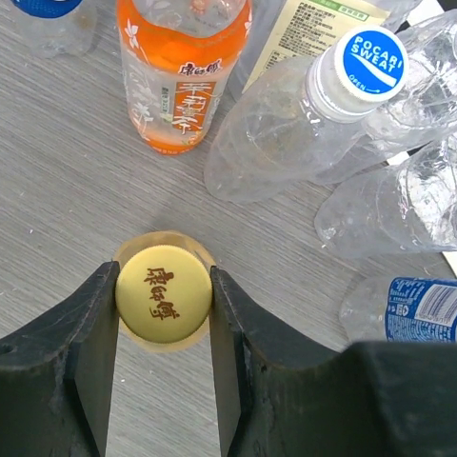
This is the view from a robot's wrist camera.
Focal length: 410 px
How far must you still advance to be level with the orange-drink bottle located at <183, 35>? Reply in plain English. The orange-drink bottle located at <183, 35> lies ahead of the gripper tips, along the gripper axis, by 10.2 centimeters.
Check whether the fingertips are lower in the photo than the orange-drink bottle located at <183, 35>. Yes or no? Yes.
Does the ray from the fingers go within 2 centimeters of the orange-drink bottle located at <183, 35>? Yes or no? No
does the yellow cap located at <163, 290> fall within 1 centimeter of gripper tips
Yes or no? No
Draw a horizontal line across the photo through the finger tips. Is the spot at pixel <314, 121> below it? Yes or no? No.
